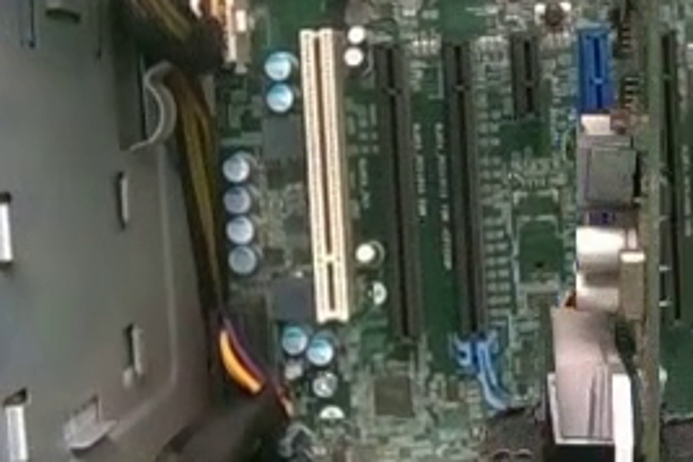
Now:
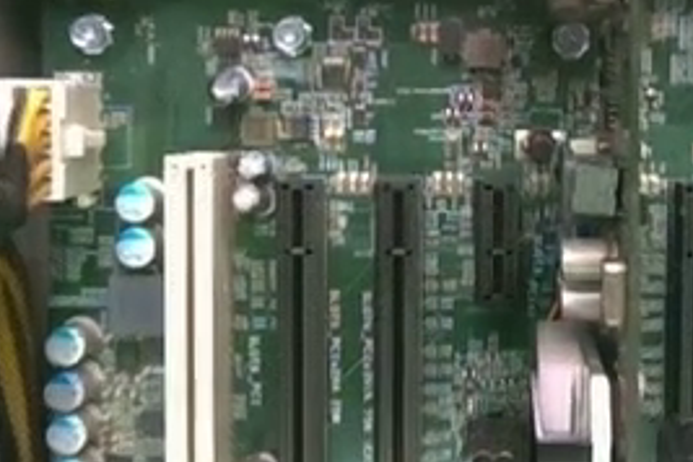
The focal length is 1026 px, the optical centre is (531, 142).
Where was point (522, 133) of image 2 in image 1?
[540, 6]
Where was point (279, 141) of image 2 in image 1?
[372, 21]
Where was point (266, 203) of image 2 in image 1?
[366, 64]
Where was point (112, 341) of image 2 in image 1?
[264, 168]
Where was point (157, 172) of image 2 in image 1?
[292, 45]
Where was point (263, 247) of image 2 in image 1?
[365, 96]
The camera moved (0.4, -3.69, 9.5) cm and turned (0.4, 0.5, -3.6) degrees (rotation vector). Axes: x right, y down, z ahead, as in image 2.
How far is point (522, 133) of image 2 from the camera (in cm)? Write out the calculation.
In image 1: (540, 6)
Lens distortion: small
With the camera's turn undone = (540, 6) rotated by (-0.4, -0.5, 3.6) degrees = (539, 14)
Disparity in y = 14 - 133 = -119 px
Pixels from centre = 14 - 142 = -128 px
Depth = (focal length · move down - pixels from centre · move ahead) / disparity = (1026 · (-3.69) - (-128) · 9.5) / (-119) = (-3785.94 - (-1216)) / (-119) = -2569.94 / (-119) = 21.6 cm
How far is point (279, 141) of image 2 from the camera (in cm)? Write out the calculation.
In image 1: (372, 21)
Lens distortion: small
With the camera's turn undone = (372, 21) rotated by (-0.4, -0.5, 3.6) degrees = (371, 18)
Disparity in y = 18 - 141 = -123 px
Pixels from centre = 18 - 142 = -124 px
Depth = (focal length · move down - pixels from centre · move ahead) / disparity = (1026 · (-3.69) - (-124) · 9.5) / (-123) = (-3785.94 - (-1178)) / (-123) = -2607.94 / (-123) = 21.2 cm
